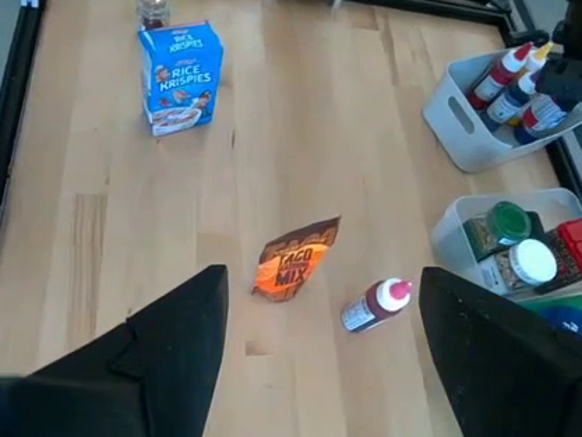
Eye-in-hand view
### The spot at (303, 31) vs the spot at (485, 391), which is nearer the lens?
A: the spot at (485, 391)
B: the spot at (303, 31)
A

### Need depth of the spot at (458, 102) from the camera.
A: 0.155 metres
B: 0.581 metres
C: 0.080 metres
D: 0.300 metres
B

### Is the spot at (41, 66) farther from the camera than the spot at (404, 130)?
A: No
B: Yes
A

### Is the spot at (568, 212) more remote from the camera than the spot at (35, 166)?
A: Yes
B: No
A

